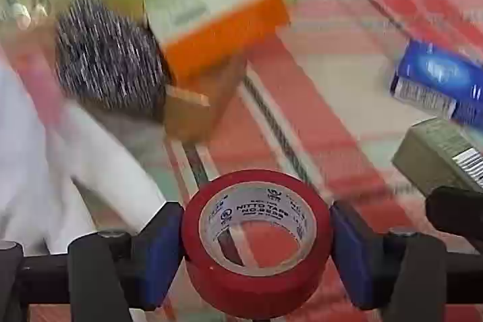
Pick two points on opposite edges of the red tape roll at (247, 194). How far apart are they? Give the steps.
True span ≈ 3.9 cm
Opposite edges: (186, 257), (331, 230)
Span in pixels = sqrt((331 - 186)^2 + (257 - 230)^2) = 147 px
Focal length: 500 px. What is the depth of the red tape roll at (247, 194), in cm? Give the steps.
Distance = focal length * true span / span in pixels = 500 * 3.9 / 147 = 13.3 cm
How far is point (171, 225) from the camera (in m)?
0.13
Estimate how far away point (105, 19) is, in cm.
21.2
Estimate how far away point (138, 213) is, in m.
0.18
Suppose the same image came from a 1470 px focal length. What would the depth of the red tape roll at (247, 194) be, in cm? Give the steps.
Distance = focal length * true span / span in pixels = 1470 * 3.9 / 147 = 39.0 cm
